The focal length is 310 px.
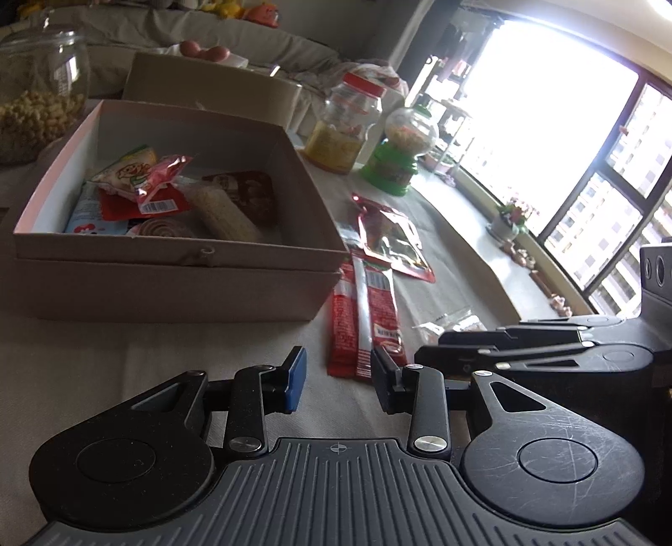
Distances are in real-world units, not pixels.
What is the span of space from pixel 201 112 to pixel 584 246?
114.89 inches

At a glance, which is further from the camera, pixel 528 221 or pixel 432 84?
pixel 432 84

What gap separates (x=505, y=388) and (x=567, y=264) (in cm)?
292.1

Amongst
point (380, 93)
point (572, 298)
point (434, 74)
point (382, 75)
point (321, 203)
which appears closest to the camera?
point (321, 203)

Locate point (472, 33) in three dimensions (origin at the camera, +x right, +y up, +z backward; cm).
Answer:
(128.6, 233.6, -210.3)

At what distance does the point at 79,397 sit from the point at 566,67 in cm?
347.8

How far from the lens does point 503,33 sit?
7.076 ft

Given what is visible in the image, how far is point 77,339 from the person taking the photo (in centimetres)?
13.2

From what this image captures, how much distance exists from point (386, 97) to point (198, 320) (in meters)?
1.638

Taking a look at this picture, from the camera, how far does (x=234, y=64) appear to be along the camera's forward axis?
0.312 meters

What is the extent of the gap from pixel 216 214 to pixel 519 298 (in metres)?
2.077

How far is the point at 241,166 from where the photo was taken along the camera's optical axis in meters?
0.311

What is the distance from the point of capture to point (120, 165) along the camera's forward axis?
188 mm

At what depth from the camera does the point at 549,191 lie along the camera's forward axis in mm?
2299

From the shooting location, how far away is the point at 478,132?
9.317 ft

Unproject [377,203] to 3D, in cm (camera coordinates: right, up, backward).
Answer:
(5.5, 10.3, -42.0)

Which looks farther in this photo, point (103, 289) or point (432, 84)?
point (432, 84)

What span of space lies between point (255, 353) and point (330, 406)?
0.057 m

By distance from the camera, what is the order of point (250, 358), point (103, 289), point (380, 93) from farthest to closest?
point (380, 93), point (250, 358), point (103, 289)

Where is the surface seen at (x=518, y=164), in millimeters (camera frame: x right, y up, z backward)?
(1749, 1101, -2539)

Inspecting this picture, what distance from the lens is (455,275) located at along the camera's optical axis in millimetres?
382

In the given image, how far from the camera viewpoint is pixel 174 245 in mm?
137
